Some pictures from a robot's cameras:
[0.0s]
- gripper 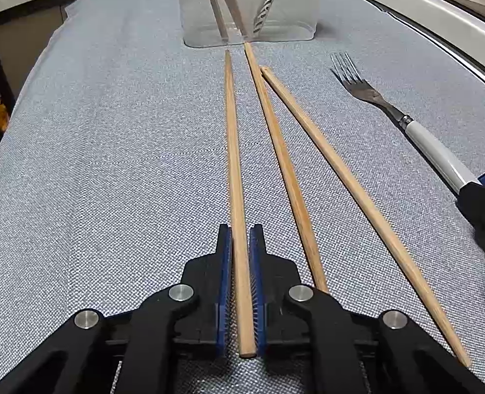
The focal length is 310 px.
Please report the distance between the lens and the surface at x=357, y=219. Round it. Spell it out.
fourteen centimetres

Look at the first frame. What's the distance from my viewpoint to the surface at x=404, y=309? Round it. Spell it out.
eleven centimetres

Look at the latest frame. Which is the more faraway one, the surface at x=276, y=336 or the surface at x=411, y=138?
the surface at x=411, y=138

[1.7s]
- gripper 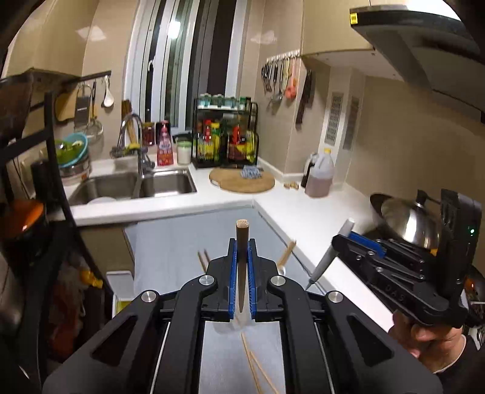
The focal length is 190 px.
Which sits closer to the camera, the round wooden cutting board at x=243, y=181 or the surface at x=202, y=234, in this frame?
the surface at x=202, y=234

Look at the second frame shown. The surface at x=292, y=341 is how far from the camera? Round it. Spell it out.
five centimetres

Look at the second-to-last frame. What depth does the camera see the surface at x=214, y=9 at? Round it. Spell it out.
twenty-five centimetres

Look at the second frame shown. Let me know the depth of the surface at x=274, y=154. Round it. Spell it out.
one hundred four centimetres

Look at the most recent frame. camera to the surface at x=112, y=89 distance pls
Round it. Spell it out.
seventy-eight centimetres

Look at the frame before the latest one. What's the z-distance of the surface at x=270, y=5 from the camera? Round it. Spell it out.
twenty-six centimetres

